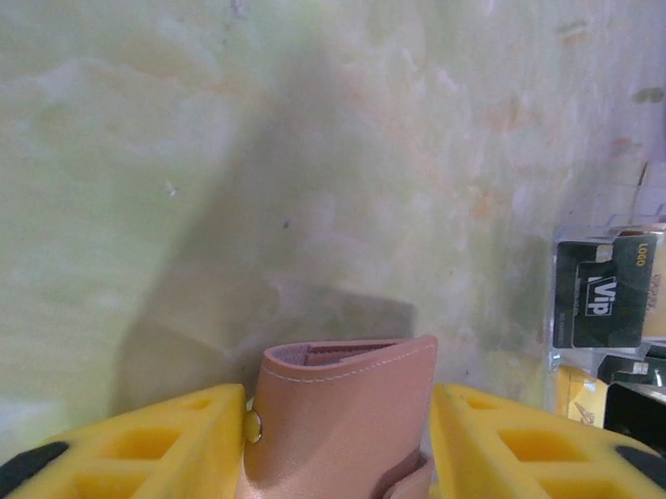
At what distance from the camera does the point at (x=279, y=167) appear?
about 0.095 meters
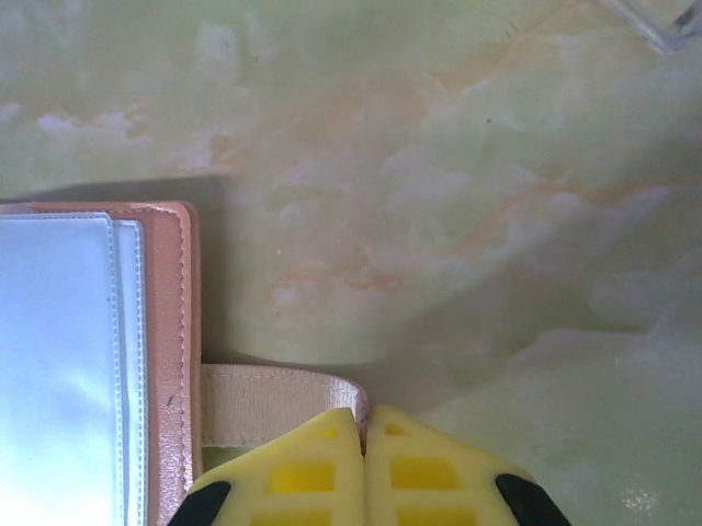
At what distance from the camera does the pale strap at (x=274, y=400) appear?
about 0.109 meters
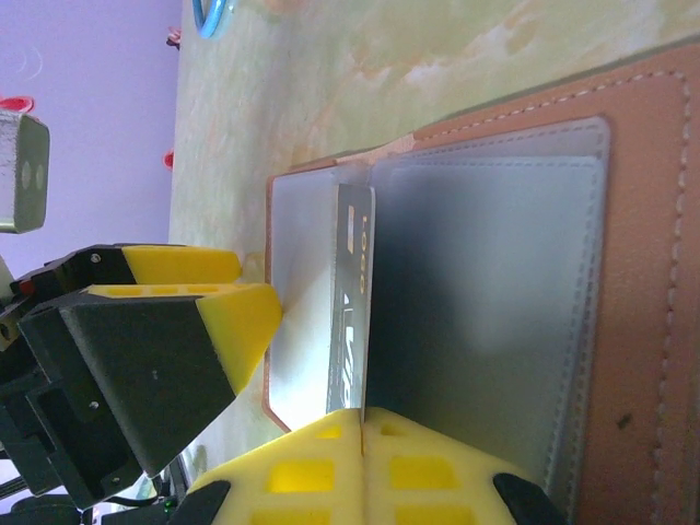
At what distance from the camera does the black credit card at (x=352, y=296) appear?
about 0.108 meters
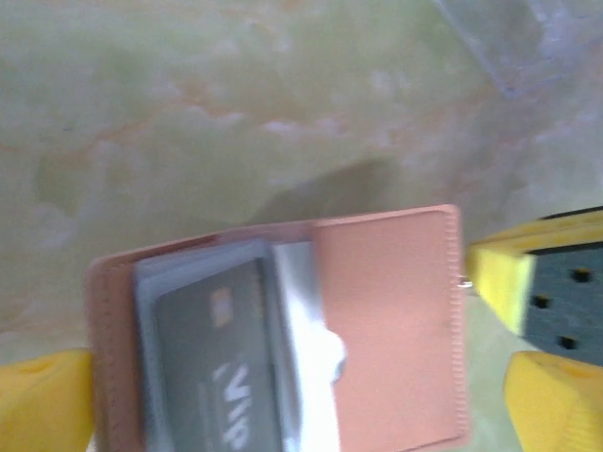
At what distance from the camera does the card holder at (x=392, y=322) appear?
about 0.158 meters
